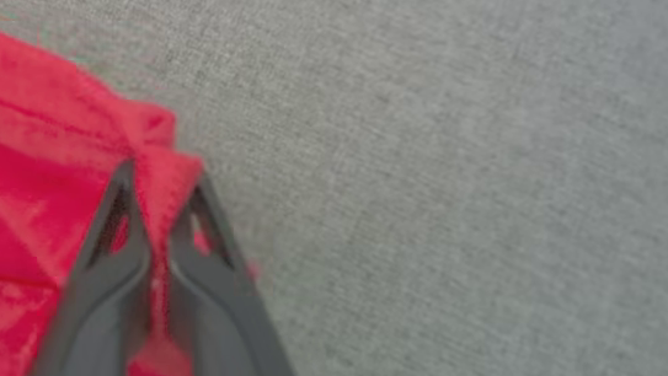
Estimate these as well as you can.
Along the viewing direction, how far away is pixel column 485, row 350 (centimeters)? 18 cm or so.
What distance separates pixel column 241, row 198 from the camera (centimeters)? Somewhere near 16 cm.
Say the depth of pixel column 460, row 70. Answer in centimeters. Its depth is about 19 cm.
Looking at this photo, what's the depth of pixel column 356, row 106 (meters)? Looks like 0.18 m.
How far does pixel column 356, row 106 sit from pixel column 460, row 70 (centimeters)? About 3 cm apart.
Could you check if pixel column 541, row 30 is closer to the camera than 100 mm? no
